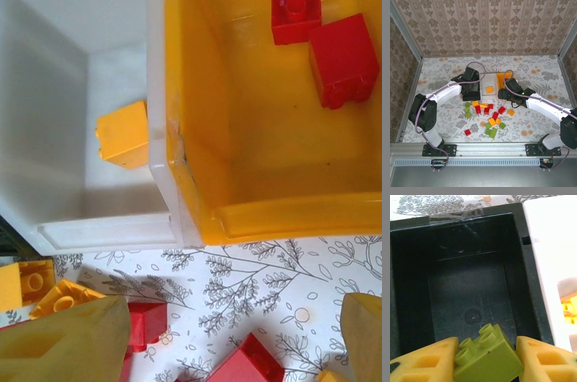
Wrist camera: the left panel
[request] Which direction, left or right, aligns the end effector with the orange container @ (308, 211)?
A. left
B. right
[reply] B. right
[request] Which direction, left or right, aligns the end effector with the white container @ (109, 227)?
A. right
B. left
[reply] B. left
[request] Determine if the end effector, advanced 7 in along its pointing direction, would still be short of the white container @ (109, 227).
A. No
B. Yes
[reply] A. No
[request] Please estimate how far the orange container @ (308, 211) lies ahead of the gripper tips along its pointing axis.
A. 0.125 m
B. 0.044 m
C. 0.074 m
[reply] C. 0.074 m
